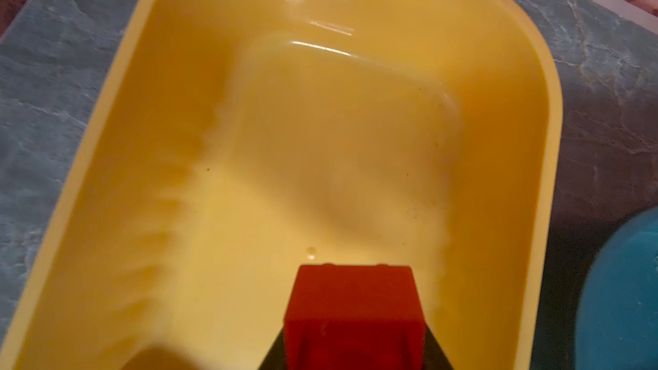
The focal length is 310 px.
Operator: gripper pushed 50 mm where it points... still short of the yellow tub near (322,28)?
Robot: yep
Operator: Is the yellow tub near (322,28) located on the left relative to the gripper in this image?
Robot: yep
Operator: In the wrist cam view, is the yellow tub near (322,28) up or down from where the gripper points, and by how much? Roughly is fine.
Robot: up: 73 mm
